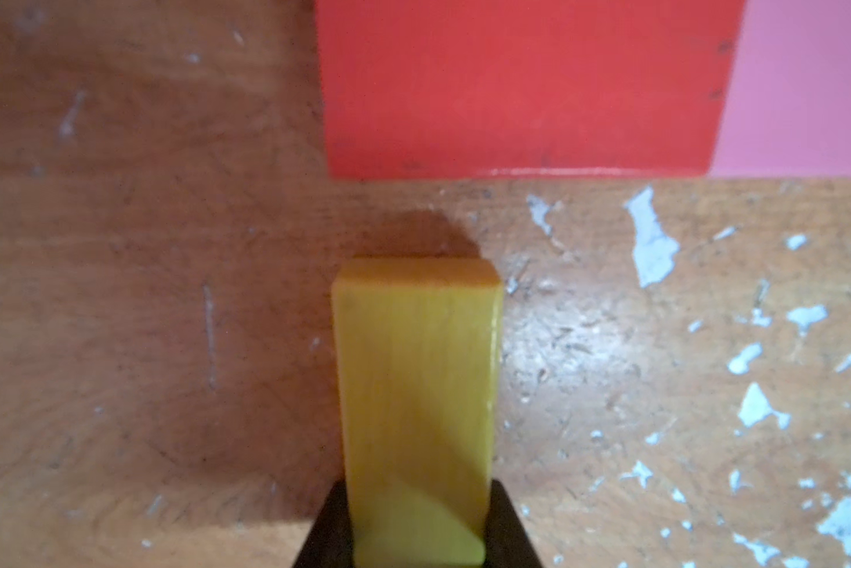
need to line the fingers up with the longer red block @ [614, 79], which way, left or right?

The longer red block @ [614, 79]? right.

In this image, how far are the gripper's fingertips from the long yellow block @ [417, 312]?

Looks like 5.4 cm.

